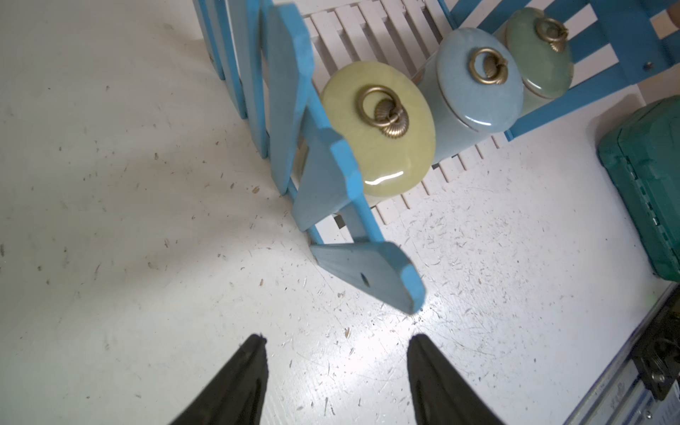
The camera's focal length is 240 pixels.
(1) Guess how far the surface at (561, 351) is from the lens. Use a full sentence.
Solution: Along the camera's viewing axis, the surface at (561, 351) is 30.0 cm out.
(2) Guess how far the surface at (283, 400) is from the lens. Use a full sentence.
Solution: Along the camera's viewing axis, the surface at (283, 400) is 19.7 cm out.
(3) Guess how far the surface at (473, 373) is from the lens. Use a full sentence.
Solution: Along the camera's viewing axis, the surface at (473, 373) is 25.6 cm out.
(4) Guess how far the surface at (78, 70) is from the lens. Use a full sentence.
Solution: Along the camera's viewing axis, the surface at (78, 70) is 18.8 cm out.
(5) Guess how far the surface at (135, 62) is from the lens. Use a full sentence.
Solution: Along the camera's viewing axis, the surface at (135, 62) is 20.1 cm out.
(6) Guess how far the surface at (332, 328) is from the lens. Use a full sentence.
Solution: Along the camera's viewing axis, the surface at (332, 328) is 21.8 cm out.
